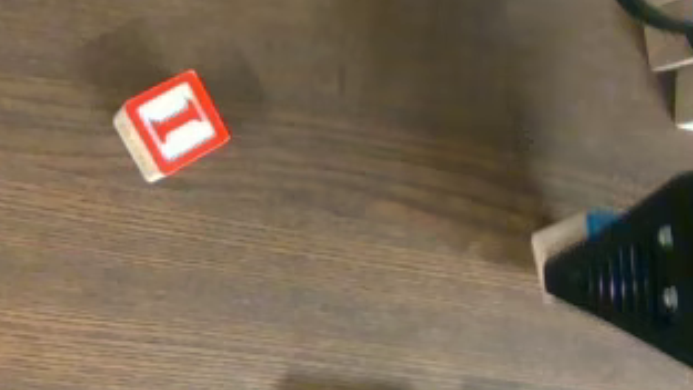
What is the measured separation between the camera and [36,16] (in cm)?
26.8

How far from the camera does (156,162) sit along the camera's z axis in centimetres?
25.6

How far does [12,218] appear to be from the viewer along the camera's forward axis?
25.8cm

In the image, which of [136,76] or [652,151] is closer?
[136,76]

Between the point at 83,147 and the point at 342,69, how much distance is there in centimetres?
11.9

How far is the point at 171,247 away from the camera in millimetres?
284

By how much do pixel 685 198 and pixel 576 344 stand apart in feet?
0.409

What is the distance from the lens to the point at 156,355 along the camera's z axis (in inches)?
10.92

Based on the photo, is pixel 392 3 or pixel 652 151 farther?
pixel 652 151

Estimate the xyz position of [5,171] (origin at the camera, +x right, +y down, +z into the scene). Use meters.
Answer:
(-0.130, -0.009, 0.258)

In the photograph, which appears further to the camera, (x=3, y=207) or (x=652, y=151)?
(x=652, y=151)

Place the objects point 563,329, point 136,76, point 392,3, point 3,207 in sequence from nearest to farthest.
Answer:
1. point 3,207
2. point 136,76
3. point 392,3
4. point 563,329

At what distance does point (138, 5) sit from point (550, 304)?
0.767 feet

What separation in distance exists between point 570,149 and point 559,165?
0.035ft

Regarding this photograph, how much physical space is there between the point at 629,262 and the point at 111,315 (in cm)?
19.8

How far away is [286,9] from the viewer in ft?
1.034

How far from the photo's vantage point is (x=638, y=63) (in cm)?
39.7

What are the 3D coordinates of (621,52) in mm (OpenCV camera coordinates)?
(136, -72, 393)

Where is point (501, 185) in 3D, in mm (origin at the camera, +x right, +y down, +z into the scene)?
(71, -4, 355)

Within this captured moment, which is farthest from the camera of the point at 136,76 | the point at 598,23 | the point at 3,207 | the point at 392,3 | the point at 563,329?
the point at 598,23

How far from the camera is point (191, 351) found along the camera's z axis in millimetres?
284

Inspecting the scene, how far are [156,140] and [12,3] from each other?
0.082m

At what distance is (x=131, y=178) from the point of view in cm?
27.9
